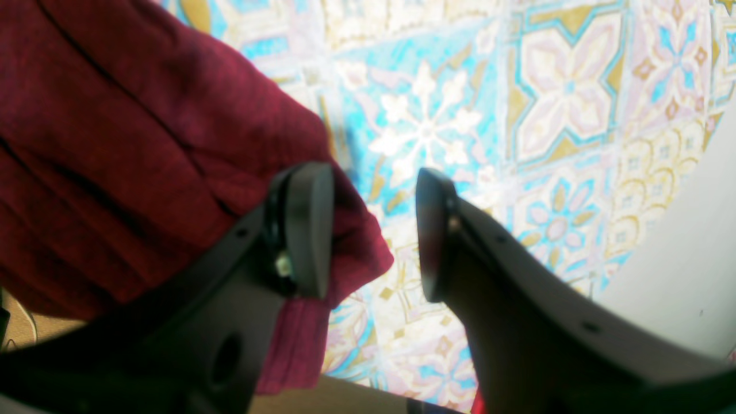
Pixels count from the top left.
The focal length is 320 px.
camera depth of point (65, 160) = 11 cm.
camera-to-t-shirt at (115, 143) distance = 11 cm.
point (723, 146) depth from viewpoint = 24 cm.
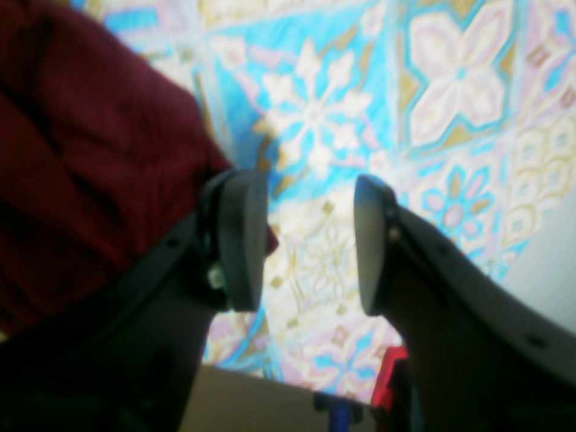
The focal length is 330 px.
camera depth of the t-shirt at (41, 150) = 13 cm.
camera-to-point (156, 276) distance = 7 cm.
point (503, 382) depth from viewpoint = 5 cm.
